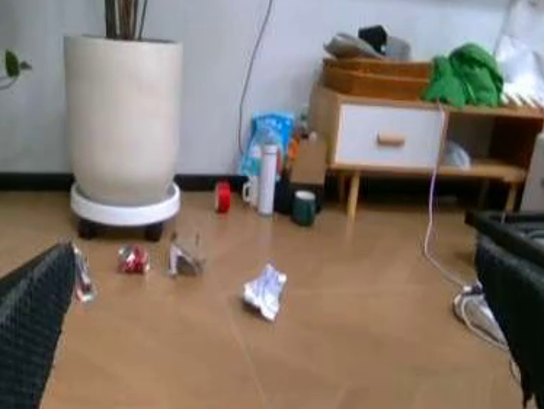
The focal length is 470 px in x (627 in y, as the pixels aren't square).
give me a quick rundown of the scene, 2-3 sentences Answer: It's an indoor room with a shiny brown floor and a pale wall. A big planter on a white base stands on the left, and a low wooden cabinet with a white drawer is on the right with clutter on top. Some crumpled litter lies on the open floor, and a few containers are grouped near the wall.
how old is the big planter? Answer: I can't tell the planter's age from a photo.
Compared with the spot at x=527, y=51, is the spot at x=310, y=283 closer to the camera? (yes/no) Answer: Yes
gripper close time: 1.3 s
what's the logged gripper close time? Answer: The gripper close time is 1.3 s.
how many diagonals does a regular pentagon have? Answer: A regular pentagon has 5 diagonals.
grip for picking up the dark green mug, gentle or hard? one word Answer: Gentle
